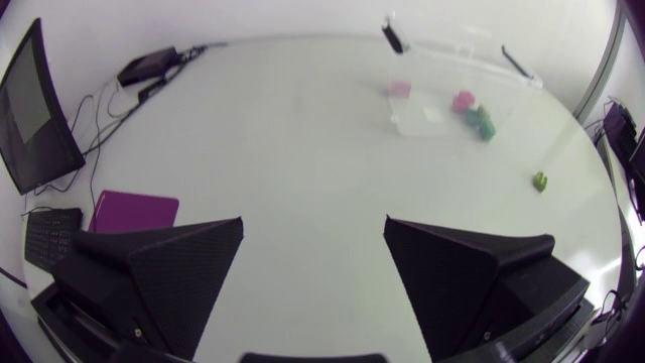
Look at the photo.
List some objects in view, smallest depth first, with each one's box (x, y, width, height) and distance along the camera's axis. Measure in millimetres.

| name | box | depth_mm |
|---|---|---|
| clear plastic box | [388, 15, 154, 126] | 271 |
| small green object | [465, 109, 17, 18] | 345 |
| small green object | [479, 117, 17, 24] | 361 |

